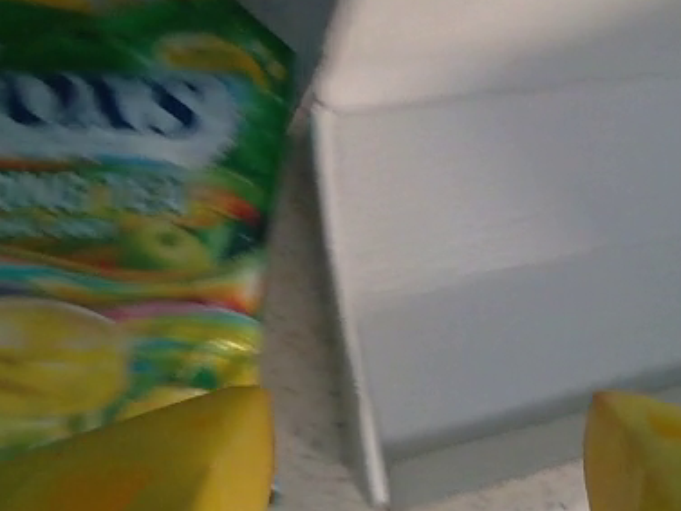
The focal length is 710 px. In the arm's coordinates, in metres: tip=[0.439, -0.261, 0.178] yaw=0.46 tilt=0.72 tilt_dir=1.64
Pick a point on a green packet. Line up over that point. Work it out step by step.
Green packet: pixel (60, 194)
Going straight down, the gripper lands at: (287, 349)
Error right in the picture ≈ -0.070 m
Error up in the picture ≈ 0.047 m
Picture right, in the arm's axes = (cos(yaw), sin(yaw)) = (cos(0.46), sin(0.46)) = (0.896, 0.444)
Picture up, in the arm's axes = (-sin(yaw), cos(yaw)) = (-0.444, 0.896)
Move = error right × picture right + error up × picture up = -0.070 × (0.896, 0.444) + 0.047 × (-0.444, 0.896) = (-0.084, 0.011) m
New position = tip + move = (0.439, -0.261) + (-0.084, 0.011) = (0.355, -0.250) m
Distance to move = √((-0.084)² + 0.011²) = 0.085 m
Lined up before moving (within 0.02 m)? 0.085 ≥ 0.02, so no
